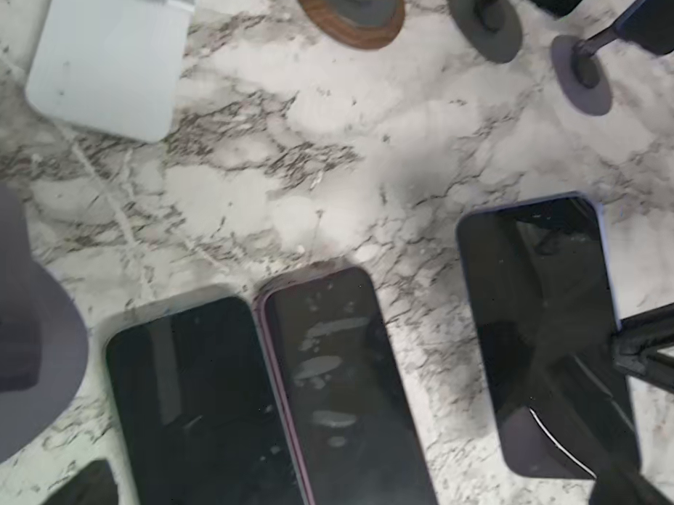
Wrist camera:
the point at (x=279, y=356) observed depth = 257 mm
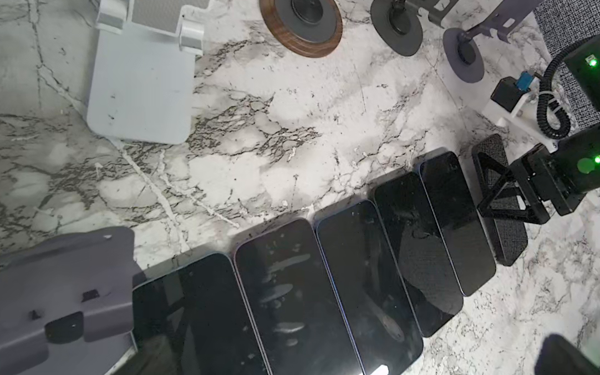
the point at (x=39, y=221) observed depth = 262 mm
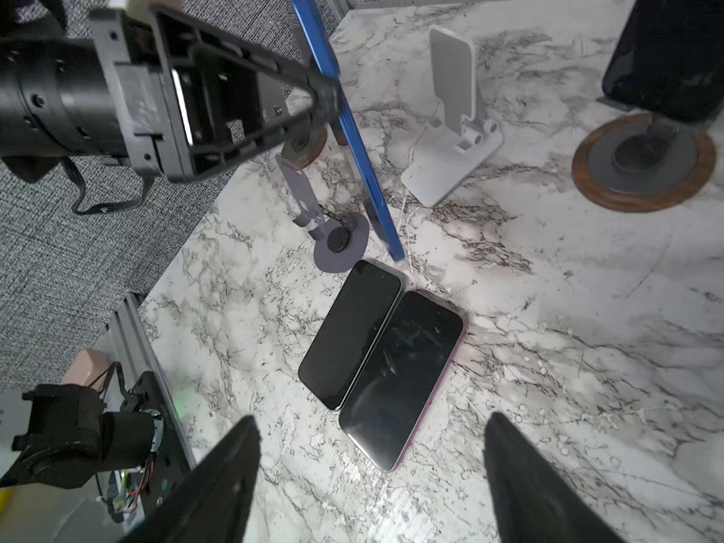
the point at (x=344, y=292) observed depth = 356 mm
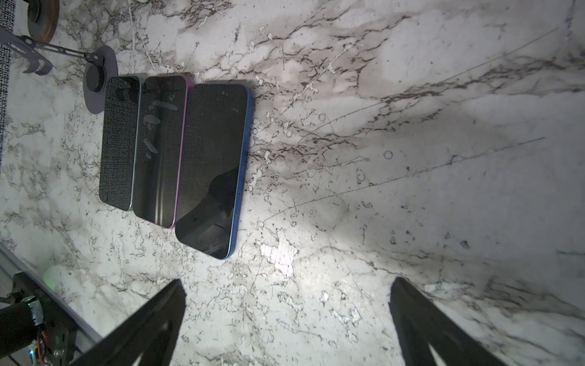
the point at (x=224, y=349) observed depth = 190 mm
